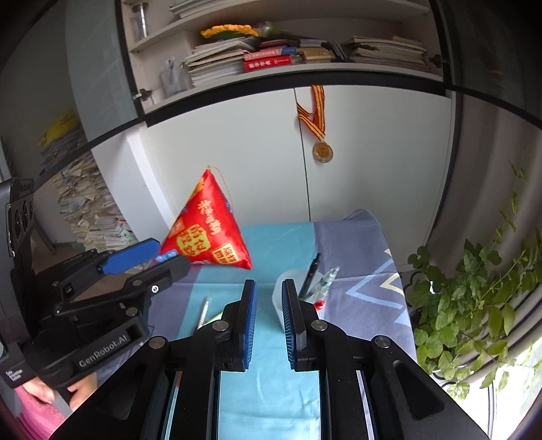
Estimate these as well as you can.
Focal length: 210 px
Q: Measure how far the spot at pixel (399,298) and the spot at pixel (181,78) are from each other. (Unit: m) Leave out the unit.
A: 0.814
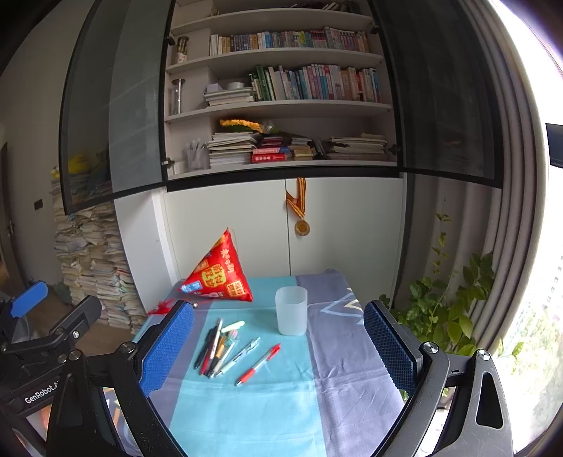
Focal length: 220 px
Q: Measure how far the spot at pixel (374,383) and the spot at pixel (379,332) are from each other. (Unit: m) Leave out the unit.
A: 0.328
